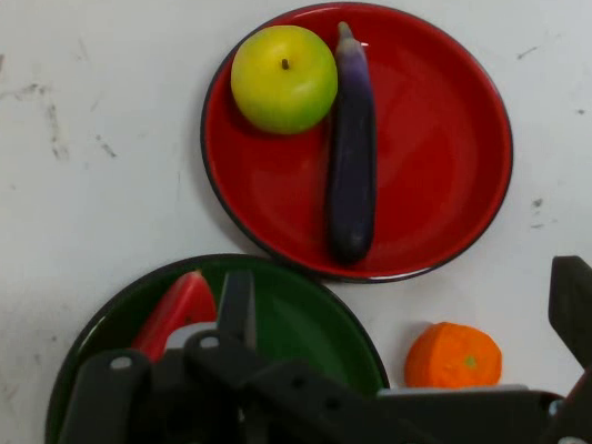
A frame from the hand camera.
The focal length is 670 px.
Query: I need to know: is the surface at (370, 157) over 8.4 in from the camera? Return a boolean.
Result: True
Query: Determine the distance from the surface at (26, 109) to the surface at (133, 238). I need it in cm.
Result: approx 14.2 cm
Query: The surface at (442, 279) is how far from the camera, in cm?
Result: Around 50.6 cm.
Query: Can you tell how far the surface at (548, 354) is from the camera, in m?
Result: About 0.490 m from the camera.
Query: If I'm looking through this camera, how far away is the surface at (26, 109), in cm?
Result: Maybe 53.3 cm.
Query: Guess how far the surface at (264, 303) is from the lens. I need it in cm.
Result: Close to 47.9 cm.
